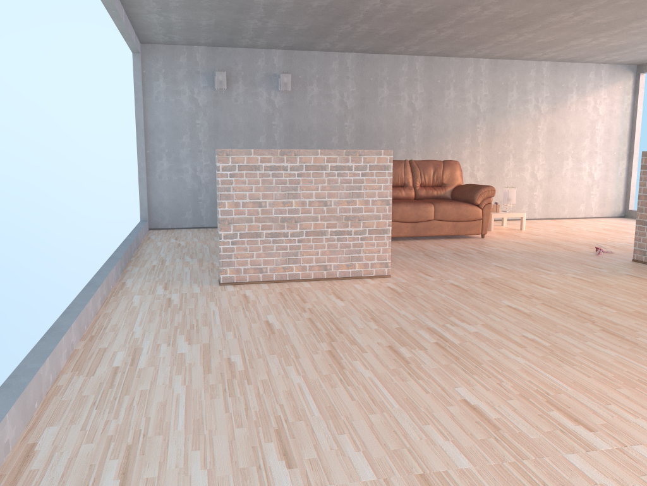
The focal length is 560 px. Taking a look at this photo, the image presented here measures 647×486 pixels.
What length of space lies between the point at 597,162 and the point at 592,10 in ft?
13.2

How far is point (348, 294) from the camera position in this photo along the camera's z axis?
4.12 meters

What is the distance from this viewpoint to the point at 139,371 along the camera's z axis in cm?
264

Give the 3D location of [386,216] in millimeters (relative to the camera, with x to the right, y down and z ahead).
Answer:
(525, -217, 4633)

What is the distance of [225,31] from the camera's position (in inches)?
262

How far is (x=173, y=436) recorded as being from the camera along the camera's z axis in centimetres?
203

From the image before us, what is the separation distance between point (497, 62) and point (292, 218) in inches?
221

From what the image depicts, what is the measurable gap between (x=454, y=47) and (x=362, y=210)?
410 cm

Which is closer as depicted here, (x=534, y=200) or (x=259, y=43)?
(x=259, y=43)

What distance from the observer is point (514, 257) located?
18.5 feet

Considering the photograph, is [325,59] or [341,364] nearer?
[341,364]

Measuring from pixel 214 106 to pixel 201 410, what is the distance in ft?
20.1

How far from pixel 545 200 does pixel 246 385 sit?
7775 mm

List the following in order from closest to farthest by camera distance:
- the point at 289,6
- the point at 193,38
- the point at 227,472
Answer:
1. the point at 227,472
2. the point at 289,6
3. the point at 193,38

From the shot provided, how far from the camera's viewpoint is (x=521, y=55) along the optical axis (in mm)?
8191

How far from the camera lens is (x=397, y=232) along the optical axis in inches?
264

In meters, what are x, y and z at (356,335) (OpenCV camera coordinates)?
(0.19, 0.52, 3.19)

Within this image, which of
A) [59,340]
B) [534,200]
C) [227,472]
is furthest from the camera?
[534,200]

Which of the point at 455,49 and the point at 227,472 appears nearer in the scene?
the point at 227,472

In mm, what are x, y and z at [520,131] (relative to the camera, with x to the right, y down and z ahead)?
(3085, -1738, 8782)

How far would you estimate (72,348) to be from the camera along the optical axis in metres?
2.91

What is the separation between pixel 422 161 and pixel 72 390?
5912 millimetres

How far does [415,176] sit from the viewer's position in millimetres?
7409
